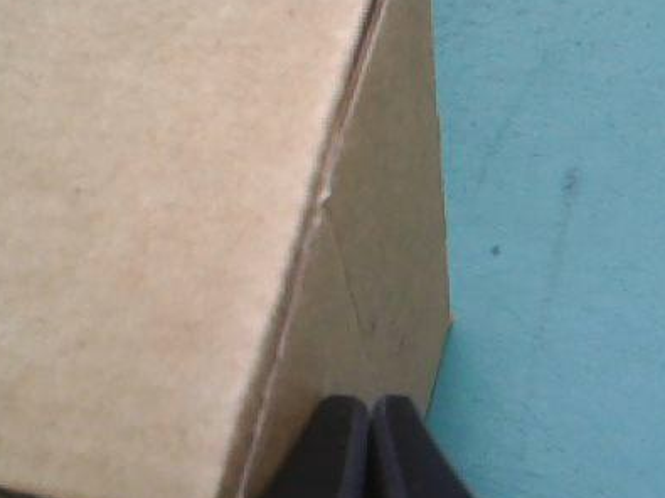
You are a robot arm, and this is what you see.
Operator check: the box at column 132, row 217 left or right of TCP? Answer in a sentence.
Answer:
In the photo, the box is found to the left of the gripper.
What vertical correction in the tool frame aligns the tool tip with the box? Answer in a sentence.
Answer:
To line the gripper up with the box in its own frame, it must move 0.041 m up.
